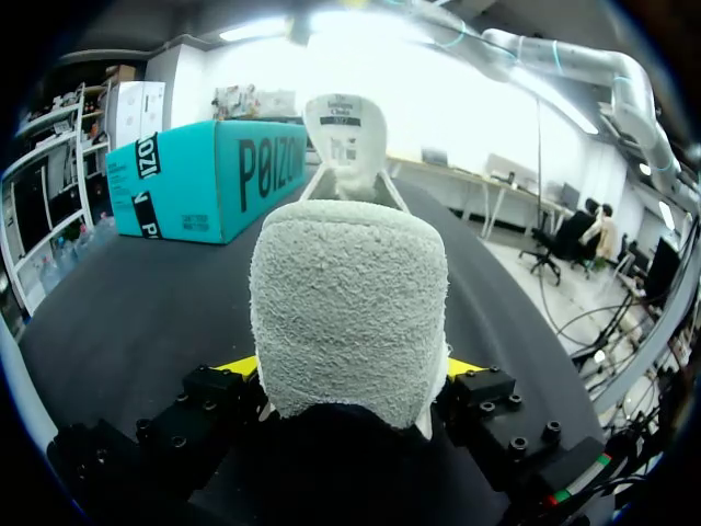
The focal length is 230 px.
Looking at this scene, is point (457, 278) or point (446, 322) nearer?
point (446, 322)

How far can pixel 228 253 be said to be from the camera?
24.8cm

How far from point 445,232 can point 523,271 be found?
7.760ft

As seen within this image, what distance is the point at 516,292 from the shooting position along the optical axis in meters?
0.248

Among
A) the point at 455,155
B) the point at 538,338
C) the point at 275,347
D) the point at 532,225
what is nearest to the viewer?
the point at 275,347

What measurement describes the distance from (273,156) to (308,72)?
2960 millimetres

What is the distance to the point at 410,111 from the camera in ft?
7.768

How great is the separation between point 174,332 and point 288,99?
112.40 inches

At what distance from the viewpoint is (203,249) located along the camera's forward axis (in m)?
0.251

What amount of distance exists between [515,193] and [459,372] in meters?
3.283

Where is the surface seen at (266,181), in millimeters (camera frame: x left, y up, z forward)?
(144, 149, 352)

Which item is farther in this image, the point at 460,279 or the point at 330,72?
the point at 330,72

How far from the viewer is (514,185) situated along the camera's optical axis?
96.58 inches

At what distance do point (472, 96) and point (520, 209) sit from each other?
6.598 ft

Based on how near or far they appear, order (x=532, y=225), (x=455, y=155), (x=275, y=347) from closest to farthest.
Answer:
(x=275, y=347), (x=455, y=155), (x=532, y=225)

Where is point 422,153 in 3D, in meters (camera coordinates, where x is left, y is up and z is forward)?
(-0.861, 1.417, 2.492)

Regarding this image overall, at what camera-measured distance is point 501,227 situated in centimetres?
326.2

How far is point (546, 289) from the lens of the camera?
1.775 meters

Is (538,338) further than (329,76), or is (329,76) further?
(329,76)

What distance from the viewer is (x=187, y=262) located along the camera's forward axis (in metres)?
0.222

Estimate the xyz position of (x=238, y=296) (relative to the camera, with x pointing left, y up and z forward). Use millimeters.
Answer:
(103, -24, 190)

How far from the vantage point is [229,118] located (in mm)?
2431

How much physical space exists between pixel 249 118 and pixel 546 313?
12.679 ft
